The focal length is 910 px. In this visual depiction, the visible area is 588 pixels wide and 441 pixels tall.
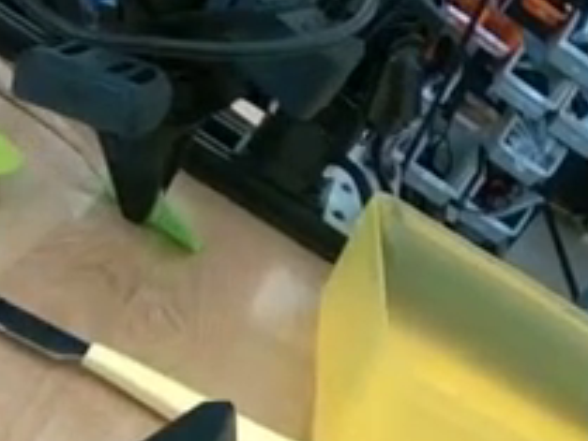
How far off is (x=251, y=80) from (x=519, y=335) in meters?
0.233

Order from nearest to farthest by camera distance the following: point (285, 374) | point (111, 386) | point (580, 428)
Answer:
1. point (111, 386)
2. point (285, 374)
3. point (580, 428)

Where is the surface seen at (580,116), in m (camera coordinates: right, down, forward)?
(0.646, -0.232, 2.042)

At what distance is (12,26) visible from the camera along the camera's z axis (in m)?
0.536

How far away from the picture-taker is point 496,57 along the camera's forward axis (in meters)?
2.071

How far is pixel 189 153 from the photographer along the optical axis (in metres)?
0.544

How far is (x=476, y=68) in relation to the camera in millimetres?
2103

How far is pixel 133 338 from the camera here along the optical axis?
383 millimetres

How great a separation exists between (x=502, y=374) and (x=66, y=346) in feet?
0.934

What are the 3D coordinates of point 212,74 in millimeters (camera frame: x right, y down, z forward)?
(-37, -66, 421)

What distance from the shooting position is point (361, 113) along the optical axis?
54.0cm

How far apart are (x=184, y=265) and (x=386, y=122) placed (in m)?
0.157

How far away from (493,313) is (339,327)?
0.449 feet

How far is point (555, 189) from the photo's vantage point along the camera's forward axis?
2.178 m

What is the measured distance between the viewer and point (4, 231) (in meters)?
0.397

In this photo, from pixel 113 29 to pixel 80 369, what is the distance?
5.94 inches

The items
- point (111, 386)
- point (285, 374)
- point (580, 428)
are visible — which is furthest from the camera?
point (580, 428)

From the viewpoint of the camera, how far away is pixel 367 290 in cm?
41.5

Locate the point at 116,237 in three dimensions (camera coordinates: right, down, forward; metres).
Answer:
(-0.085, 0.009, 0.445)

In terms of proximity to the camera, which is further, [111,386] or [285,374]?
[285,374]

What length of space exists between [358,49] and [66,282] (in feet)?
0.554
